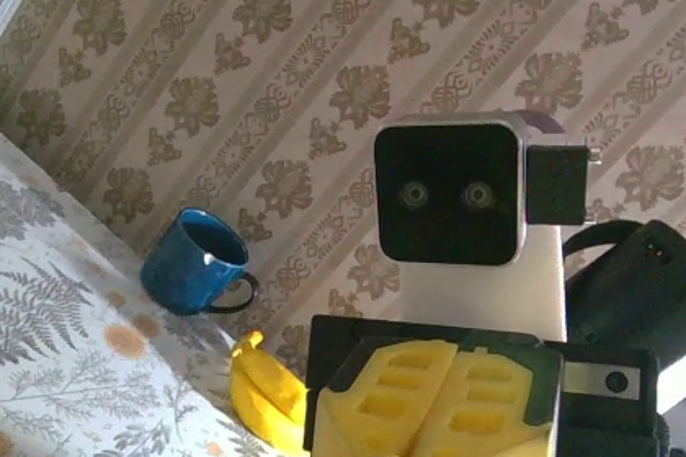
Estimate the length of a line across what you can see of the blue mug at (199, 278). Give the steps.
True size ≈ 11.1 cm
Opposite edges: (176, 313), (233, 230)
Size in the image = √((233 − 176)² + (313 − 230)²) = 101 px
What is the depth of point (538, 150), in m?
0.18
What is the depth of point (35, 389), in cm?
47.8
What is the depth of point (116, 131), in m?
0.75
